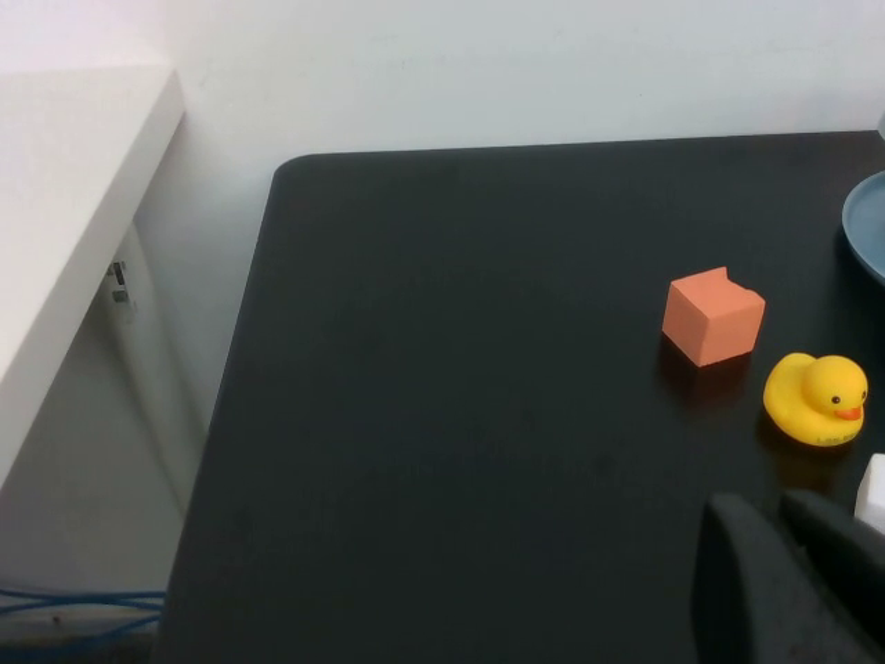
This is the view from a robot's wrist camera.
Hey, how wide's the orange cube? 2.4 inches.
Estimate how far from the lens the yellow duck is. 17.1 inches.
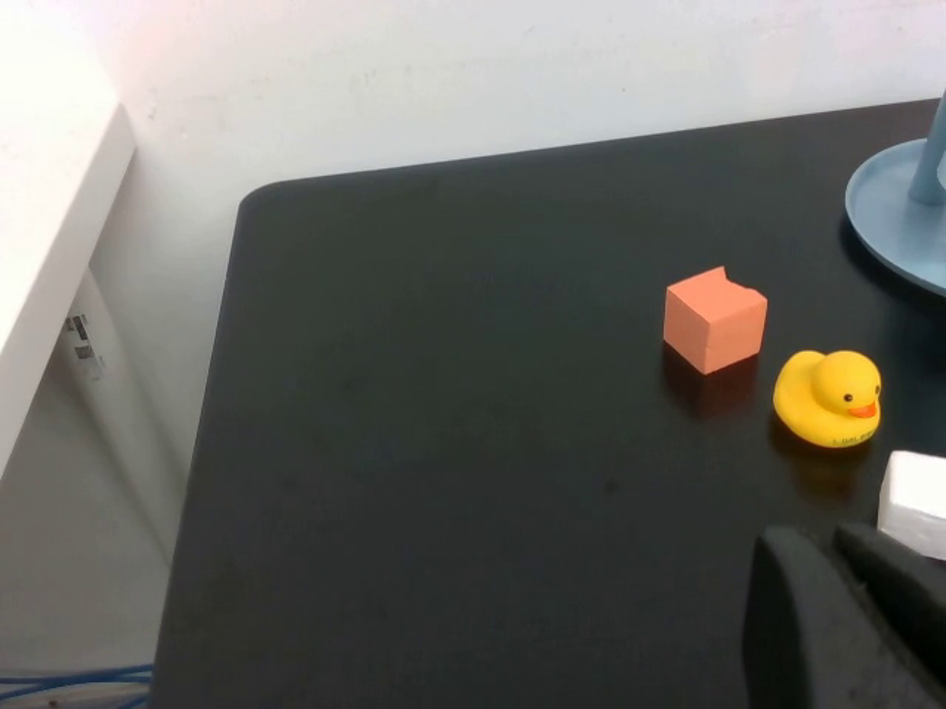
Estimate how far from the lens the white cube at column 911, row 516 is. 15.4 inches.
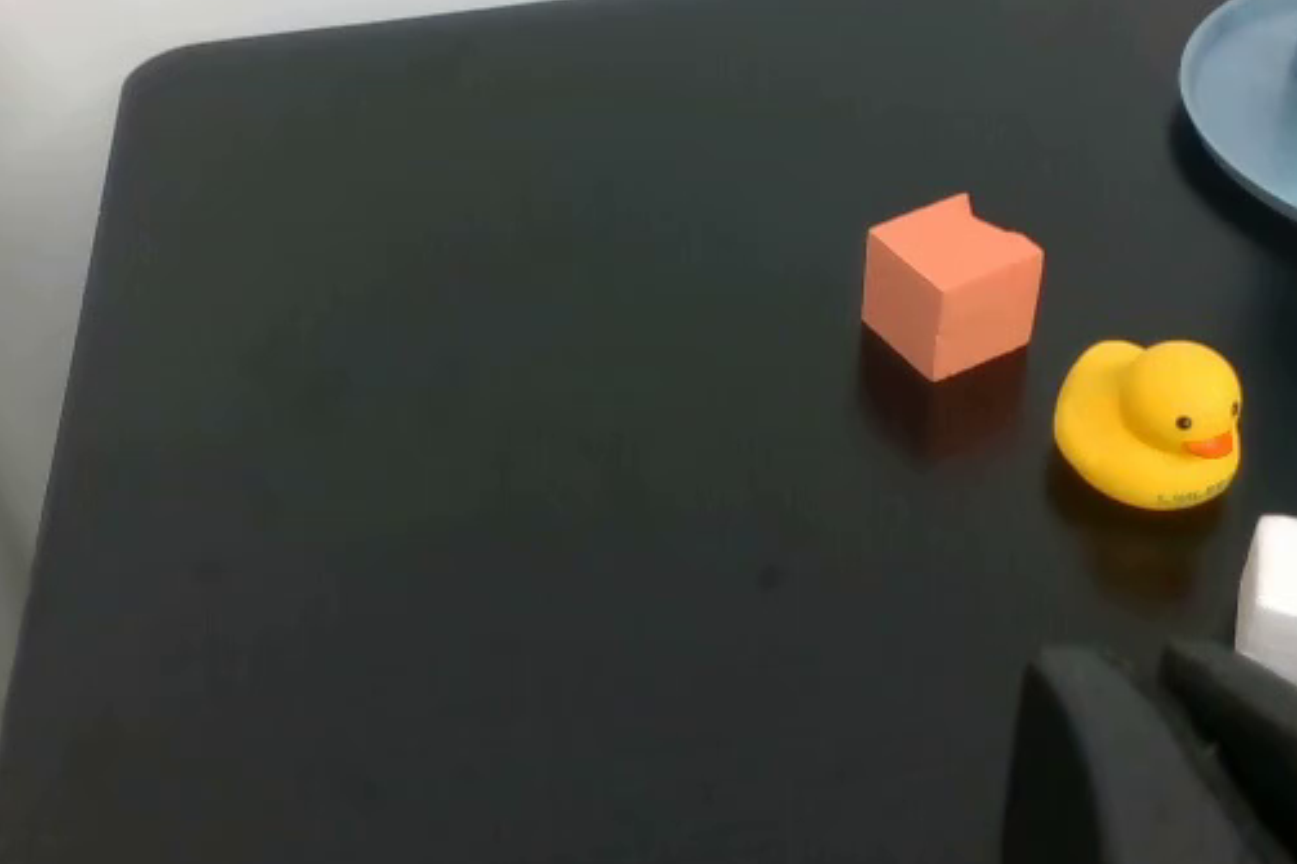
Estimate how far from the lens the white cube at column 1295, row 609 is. 15.4 inches.
